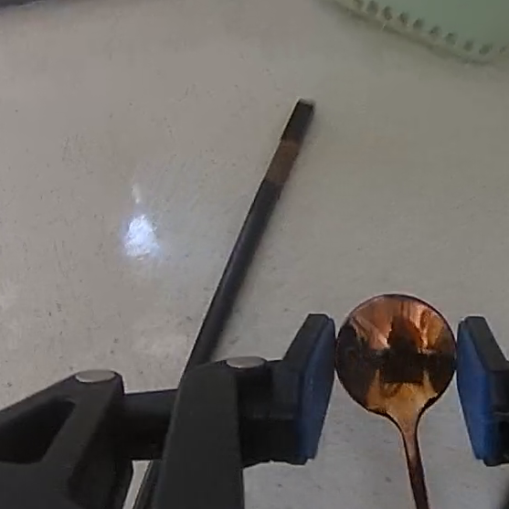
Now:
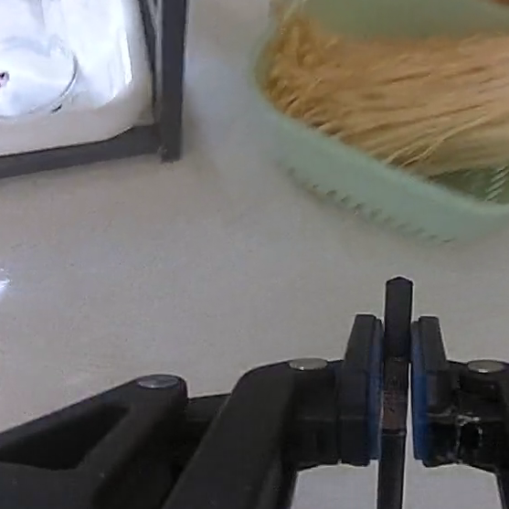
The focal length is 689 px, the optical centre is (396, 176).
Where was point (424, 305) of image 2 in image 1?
[461, 120]
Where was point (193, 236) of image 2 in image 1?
[211, 46]
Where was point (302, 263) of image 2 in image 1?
[326, 73]
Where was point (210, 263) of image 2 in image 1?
[225, 71]
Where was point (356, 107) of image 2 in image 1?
out of view
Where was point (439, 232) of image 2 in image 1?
[475, 35]
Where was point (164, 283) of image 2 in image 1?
[172, 89]
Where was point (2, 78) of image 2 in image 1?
out of view
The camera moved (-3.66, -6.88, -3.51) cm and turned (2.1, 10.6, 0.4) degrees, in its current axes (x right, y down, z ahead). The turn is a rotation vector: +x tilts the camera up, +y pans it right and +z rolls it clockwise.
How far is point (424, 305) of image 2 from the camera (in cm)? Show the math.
In image 1: (461, 120)
Lens distortion: small
Without the rotation = (461, 120) rotated by (-2.1, -10.6, -0.4) degrees = (333, 145)
Disparity in y = 145 - 305 = -160 px
Pixels from centre = 145 - 176 = -31 px
Depth = (focal length * move down - pixels from centre * move ahead) / disparity = (689 * (-6.88) - (-31) * (-3.51)) / (-160) = (-4740.32 - 108.81) / (-160) = -4849.13 / (-160) = 30.3 cm
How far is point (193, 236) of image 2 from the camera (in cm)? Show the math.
In image 1: (211, 46)
Lens distortion: too large to triangulate
Depth by eye: about 29.0 cm
